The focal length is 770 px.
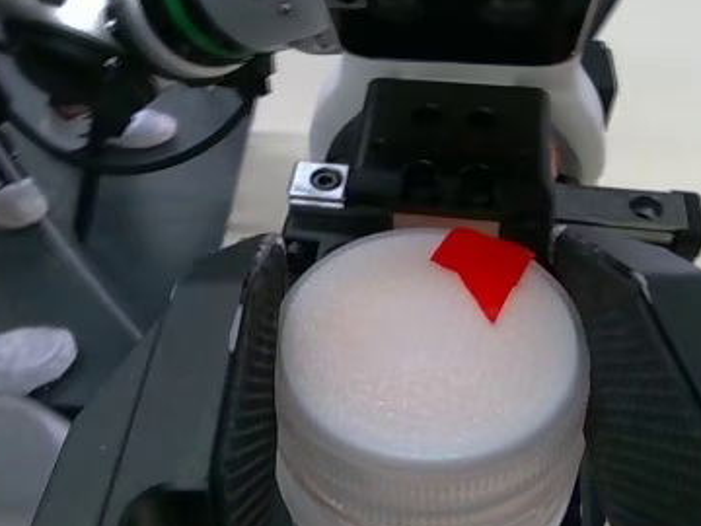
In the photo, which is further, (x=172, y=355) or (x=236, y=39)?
(x=236, y=39)

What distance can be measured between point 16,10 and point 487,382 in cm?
26.5

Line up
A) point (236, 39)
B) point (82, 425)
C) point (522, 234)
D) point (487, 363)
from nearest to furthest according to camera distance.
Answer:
point (82, 425)
point (487, 363)
point (522, 234)
point (236, 39)

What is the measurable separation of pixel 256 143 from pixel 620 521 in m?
0.35

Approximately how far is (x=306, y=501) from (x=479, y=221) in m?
0.05

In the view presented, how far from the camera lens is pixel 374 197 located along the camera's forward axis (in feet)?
0.40

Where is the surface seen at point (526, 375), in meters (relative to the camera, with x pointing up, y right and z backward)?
(-0.012, 0.019, -0.085)

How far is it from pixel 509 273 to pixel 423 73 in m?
0.05

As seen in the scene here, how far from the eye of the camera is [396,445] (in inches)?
3.18

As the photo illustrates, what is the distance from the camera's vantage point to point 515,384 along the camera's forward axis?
3.32 inches

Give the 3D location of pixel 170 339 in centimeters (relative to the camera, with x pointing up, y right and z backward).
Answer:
(-0.7, -1.7, -7.5)

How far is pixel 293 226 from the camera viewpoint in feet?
0.41

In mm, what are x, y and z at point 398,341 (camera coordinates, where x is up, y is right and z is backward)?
(-9, 5, -88)

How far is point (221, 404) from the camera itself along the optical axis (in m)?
0.07

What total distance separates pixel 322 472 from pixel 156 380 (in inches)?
0.93

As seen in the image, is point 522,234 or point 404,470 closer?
point 404,470

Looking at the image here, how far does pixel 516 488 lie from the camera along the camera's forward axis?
83 mm

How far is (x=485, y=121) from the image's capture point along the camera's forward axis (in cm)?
13.0

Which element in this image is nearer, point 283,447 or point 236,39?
point 283,447

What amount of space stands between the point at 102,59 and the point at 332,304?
8.99 inches

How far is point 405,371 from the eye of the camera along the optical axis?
0.09 meters

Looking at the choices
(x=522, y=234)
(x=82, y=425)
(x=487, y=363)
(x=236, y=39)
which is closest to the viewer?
(x=82, y=425)

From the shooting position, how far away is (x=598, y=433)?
8.5 centimetres
